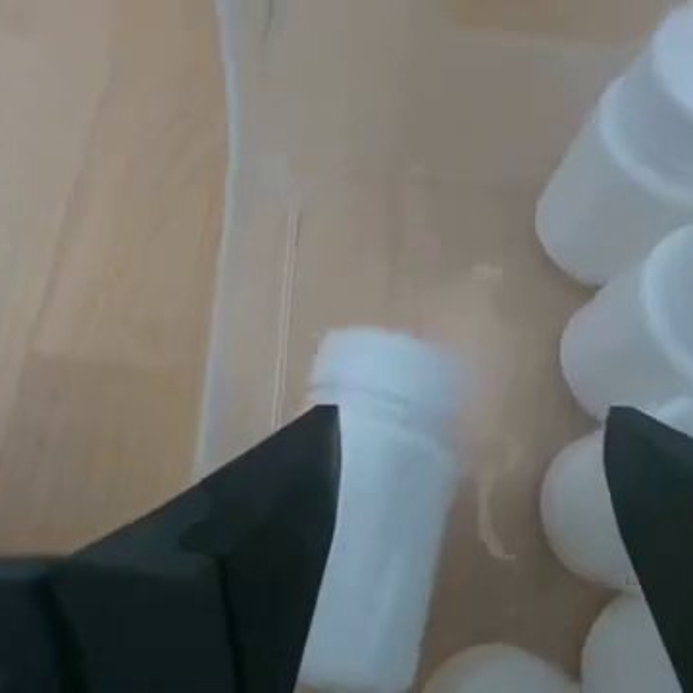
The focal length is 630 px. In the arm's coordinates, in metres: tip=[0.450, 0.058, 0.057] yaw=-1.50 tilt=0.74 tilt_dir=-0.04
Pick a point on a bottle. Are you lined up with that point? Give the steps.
Bottle: pixel (385, 376)
Where the gripper would land if lowered straight down: (451, 472)
Gap right in the image ≈ -0.014 m
Gap up in the image ≈ 0.019 m
Image right, in the arm's axes = (cos(yaw), sin(yaw)) = (cos(-1.50), sin(-1.50)) = (0.071, -0.997)
Image up, in the arm's axes = (-sin(yaw), cos(yaw)) = (0.997, 0.071)
Move = gap right * image right + gap up * image up = -0.014 * (0.071, -0.997) + 0.019 * (0.997, 0.071) = (0.018, 0.015) m
New position = tip + move = (0.450, 0.058) + (0.018, 0.015) = (0.468, 0.073) m
Length of the move = sqrt(0.018^2 + 0.015^2) = 0.023 m
Lined up (within 0.02 m)? 0.023 >= 0.02, so no
